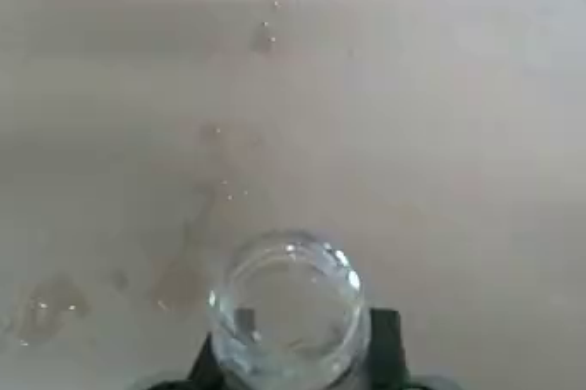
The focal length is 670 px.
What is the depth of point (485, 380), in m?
0.269
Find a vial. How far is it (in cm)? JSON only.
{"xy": [289, 311], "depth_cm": 12.8}
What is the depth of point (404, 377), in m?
0.118
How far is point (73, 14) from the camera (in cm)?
34.5
